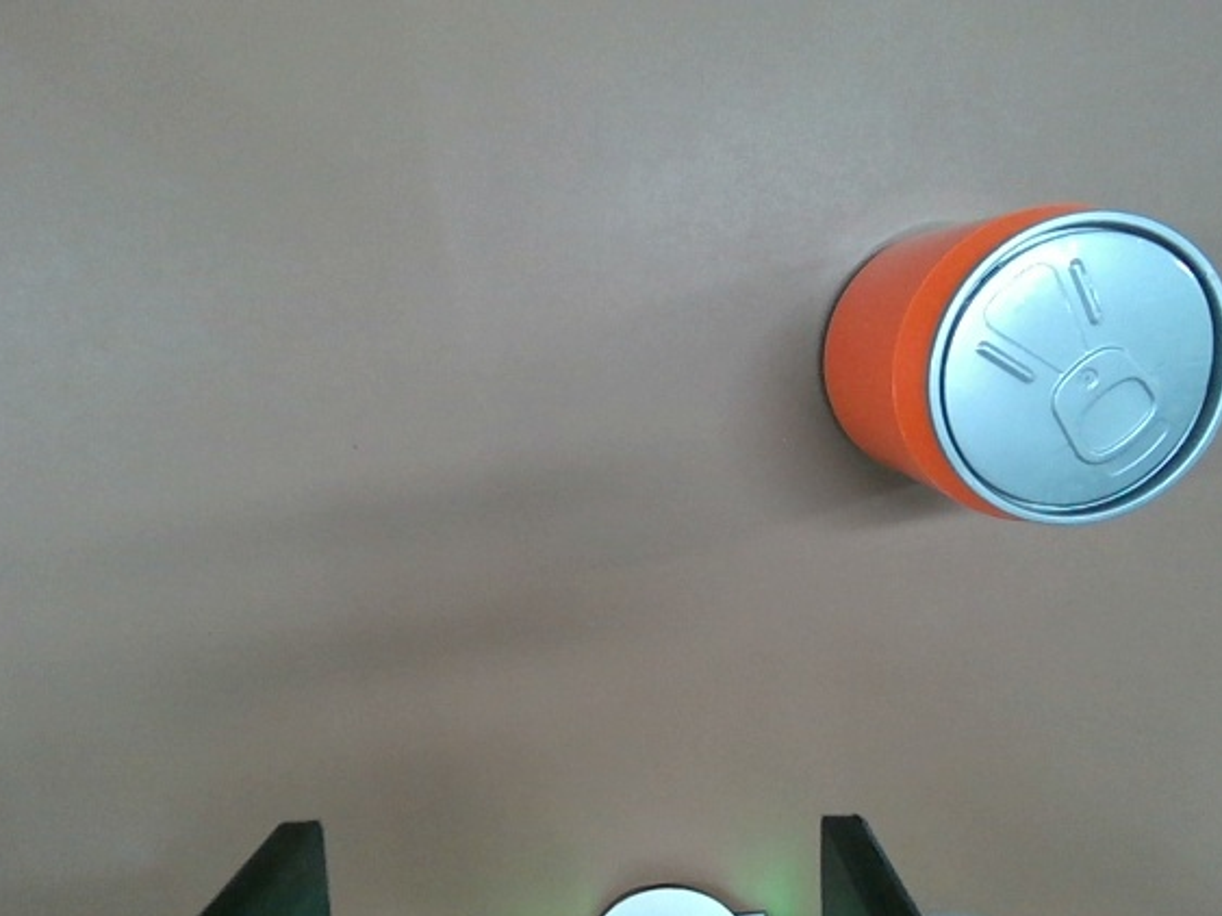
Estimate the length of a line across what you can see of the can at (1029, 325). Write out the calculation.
Real span ≈ 16.5 cm
Edges: (1029, 209), (1029, 519)
Span in the image = 519 - 209 = 310 px
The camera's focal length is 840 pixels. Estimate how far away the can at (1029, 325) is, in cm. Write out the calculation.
Distance from the camera = focal length × real span / span in the image = 840 × 16.5 / 310 = 44.7 cm
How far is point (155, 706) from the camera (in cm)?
70.3
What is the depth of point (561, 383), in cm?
64.1
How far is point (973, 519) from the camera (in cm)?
67.1
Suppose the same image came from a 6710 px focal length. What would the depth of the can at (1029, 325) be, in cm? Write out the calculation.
Distance from the camera = focal length × real span / span in the image = 6710 × 16.5 / 310 = 357.1 cm
